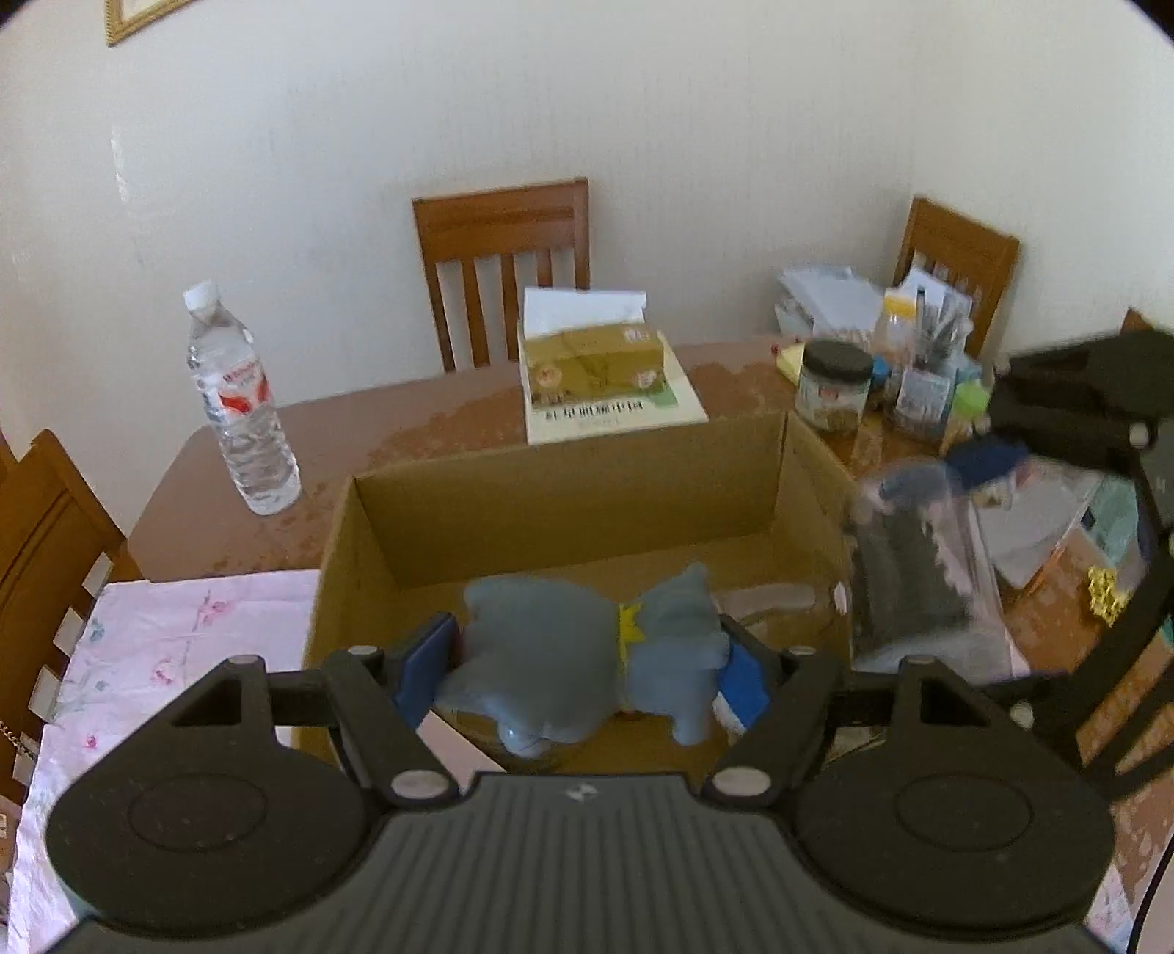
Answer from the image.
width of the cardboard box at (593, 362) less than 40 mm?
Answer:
no
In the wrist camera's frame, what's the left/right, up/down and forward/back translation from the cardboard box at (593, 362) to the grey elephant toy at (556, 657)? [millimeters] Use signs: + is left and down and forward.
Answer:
[17, 160, -371]
